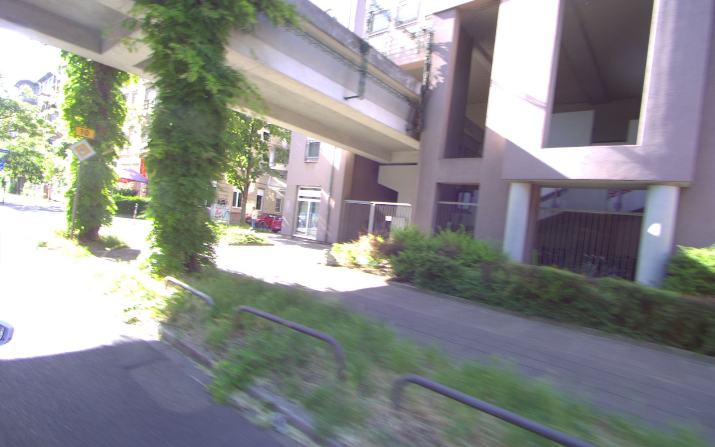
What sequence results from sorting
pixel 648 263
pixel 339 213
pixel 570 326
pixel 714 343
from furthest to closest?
pixel 339 213, pixel 648 263, pixel 570 326, pixel 714 343

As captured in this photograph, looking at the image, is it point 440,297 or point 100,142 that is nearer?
point 440,297

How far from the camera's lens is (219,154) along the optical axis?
6.62 meters

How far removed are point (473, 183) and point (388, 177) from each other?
7.42 m

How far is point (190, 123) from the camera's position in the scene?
6.08 m

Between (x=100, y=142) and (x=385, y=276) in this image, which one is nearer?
(x=385, y=276)

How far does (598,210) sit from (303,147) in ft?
44.9

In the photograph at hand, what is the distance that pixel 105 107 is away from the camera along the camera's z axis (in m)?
9.72

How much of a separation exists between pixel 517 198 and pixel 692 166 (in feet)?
11.4

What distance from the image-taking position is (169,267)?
6.28 metres

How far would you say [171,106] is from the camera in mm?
5956

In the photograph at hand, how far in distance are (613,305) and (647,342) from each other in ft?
2.92

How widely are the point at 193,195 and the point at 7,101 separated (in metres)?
33.2

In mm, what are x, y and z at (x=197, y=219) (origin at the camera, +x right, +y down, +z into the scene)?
(-2777, -237, 6329)

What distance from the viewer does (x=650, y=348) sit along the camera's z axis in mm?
5310

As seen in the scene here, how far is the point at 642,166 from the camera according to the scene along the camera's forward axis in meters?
8.02

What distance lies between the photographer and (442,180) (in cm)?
1200

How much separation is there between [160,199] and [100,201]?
208 inches

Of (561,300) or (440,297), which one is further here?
(440,297)

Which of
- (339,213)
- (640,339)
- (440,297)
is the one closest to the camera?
(640,339)

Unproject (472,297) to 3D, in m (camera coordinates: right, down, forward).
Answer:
(2.19, 1.20, 7.11)

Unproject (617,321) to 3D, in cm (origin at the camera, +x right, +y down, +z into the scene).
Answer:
(411, 135, 584)

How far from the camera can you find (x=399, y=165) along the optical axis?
18630mm
